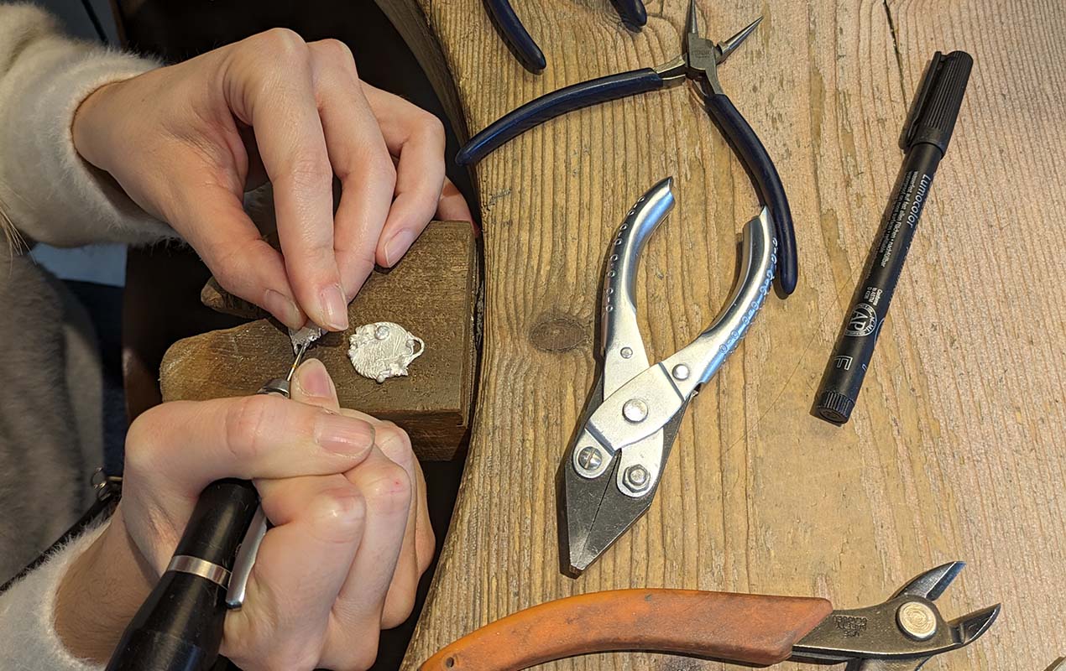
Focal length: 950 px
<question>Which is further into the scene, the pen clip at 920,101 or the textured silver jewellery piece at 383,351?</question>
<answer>The pen clip.</answer>
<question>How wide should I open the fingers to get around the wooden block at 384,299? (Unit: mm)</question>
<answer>Just about 61 mm.</answer>
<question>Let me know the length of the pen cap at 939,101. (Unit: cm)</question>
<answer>close to 4 cm</answer>
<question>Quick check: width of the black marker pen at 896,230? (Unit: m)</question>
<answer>Just about 0.01 m.</answer>
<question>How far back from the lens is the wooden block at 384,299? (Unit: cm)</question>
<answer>32 cm from the camera.</answer>
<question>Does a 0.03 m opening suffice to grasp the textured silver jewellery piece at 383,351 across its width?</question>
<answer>yes</answer>
